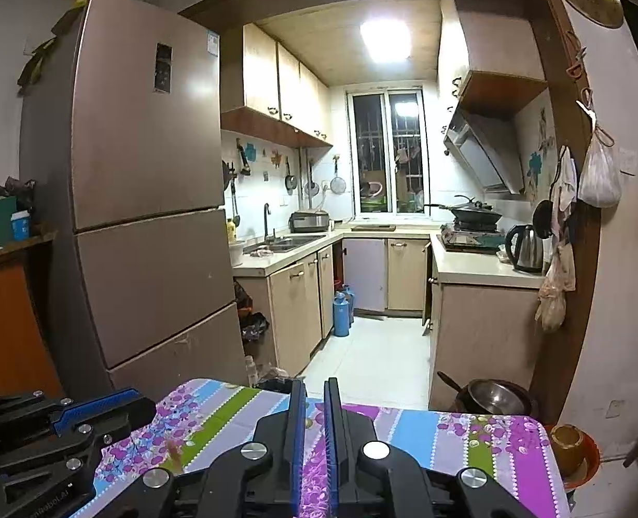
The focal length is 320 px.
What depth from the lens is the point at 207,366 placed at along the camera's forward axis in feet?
3.205

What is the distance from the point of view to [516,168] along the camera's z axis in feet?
5.222

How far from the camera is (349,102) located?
310.6 cm

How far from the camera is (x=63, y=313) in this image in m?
0.706

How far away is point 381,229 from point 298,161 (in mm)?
1123

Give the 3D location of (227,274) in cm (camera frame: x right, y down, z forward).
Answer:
(-32.2, 5.1, 110.3)

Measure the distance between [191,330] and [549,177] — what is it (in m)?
1.635

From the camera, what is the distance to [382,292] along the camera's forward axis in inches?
112.99

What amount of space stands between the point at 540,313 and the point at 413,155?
2443 mm

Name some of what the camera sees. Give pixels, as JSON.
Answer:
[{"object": "bowl", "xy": [571, 449]}]

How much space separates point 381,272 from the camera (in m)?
2.819

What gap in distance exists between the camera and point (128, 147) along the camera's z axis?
69.0cm

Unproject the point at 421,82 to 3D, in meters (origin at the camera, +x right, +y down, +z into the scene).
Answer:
(1.037, -1.848, 2.807)

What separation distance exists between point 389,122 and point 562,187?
8.163ft

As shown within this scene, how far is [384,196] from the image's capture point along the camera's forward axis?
328.8cm

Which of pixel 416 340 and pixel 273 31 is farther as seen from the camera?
pixel 416 340

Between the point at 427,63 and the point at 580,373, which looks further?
the point at 427,63

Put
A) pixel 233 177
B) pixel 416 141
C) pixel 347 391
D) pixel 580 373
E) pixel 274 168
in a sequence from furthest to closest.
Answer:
1. pixel 416 141
2. pixel 274 168
3. pixel 233 177
4. pixel 347 391
5. pixel 580 373
